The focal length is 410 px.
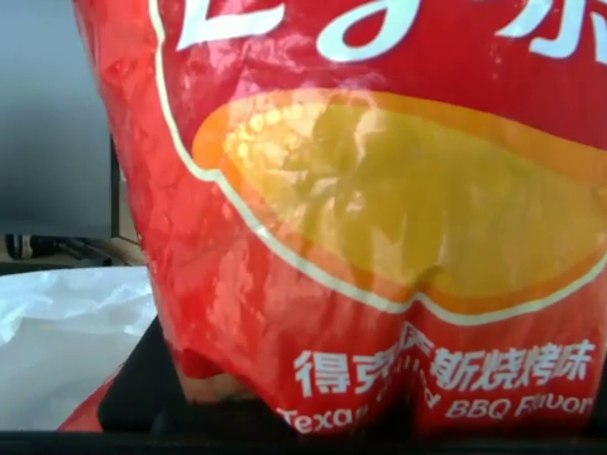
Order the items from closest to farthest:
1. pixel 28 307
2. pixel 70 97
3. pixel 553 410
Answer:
pixel 553 410
pixel 28 307
pixel 70 97

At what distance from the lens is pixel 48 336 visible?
21.9 cm

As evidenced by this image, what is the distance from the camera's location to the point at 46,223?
450mm

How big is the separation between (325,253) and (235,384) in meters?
0.026

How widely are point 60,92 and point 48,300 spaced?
12.44 inches

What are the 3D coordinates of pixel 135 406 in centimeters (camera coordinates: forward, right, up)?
(6.9, -2.7, -2.9)

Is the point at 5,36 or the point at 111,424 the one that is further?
the point at 5,36

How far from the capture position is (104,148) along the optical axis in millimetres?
435

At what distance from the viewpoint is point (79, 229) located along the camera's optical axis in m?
0.447

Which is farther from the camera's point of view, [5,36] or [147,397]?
[5,36]

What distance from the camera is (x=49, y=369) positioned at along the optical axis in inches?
9.70

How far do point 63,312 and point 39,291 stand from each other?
0.016 metres

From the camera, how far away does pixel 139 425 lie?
0.066 metres

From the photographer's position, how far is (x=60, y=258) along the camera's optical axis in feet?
1.987

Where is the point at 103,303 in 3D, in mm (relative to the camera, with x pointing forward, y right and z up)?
(222, -105, -40)

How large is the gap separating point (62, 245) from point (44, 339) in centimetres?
45.2

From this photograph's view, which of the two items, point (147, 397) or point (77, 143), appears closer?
point (147, 397)

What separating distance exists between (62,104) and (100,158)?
69mm

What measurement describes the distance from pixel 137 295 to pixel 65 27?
0.347 meters

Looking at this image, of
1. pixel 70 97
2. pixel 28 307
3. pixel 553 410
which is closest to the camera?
pixel 553 410

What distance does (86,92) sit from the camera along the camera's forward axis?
43.3cm

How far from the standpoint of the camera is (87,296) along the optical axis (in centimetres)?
21.5

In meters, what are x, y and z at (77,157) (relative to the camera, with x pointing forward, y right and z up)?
(0.437, -0.232, 0.073)
